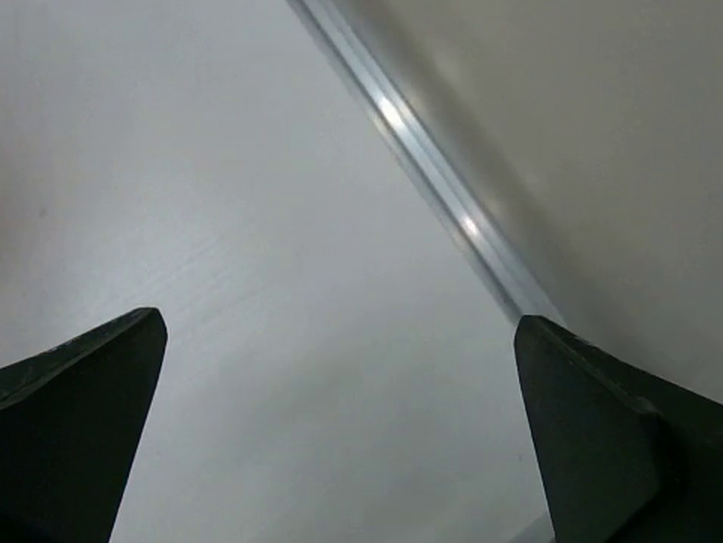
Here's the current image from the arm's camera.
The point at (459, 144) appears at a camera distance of 37.2 cm.
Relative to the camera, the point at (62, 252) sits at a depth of 32.9 cm.
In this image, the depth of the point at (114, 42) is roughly 35.5 cm.
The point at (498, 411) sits 34.1 cm from the camera.
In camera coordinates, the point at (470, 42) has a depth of 33.9 cm.
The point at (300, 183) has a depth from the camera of 35.2 cm.
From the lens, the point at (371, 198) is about 35.5 cm away.
